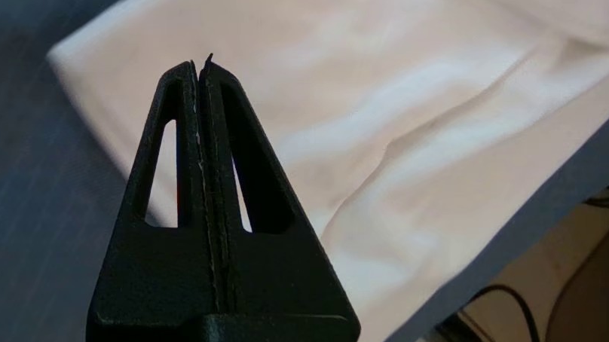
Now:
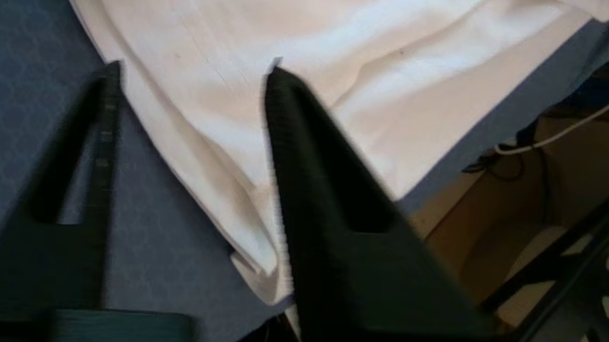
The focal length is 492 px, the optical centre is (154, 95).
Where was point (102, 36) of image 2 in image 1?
[120, 149]
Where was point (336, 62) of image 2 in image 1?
[358, 145]
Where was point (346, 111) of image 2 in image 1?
[375, 190]
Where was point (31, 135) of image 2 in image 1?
[65, 242]
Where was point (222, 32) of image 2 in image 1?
hidden
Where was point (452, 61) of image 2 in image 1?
[489, 129]
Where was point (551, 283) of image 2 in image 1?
out of view
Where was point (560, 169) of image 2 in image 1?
out of view
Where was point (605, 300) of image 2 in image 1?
out of view
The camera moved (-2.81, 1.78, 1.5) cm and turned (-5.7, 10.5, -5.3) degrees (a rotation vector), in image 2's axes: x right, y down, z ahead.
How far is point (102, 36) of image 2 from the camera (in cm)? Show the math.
In image 1: (120, 149)
Lens distortion: small
Without the rotation = (120, 149) rotated by (5.7, -10.5, 5.3) degrees = (25, 93)
Parallax in x = 25 - 102 = -77 px
Pixels from centre = 25 - 154 = -129 px
Depth = (focal length * move right - pixels from centre * move ahead) / parallax = (492 * (-2.81) - (-129) * 1.5) / (-77) = (-1382.52 - (-193.5)) / (-77) = -1189.02 / (-77) = 15.4 cm
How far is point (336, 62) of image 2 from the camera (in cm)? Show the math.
In image 1: (358, 145)
Lens distortion: small
Without the rotation = (358, 145) rotated by (5.7, -10.5, 5.3) degrees = (255, 108)
Parallax in x = 255 - 336 = -81 px
Pixels from centre = 255 - 154 = 101 px
Depth = (focal length * move right - pixels from centre * move ahead) / parallax = (492 * (-2.81) - 101 * 1.5) / (-81) = (-1382.52 - 151.5) / (-81) = -1534.02 / (-81) = 18.9 cm
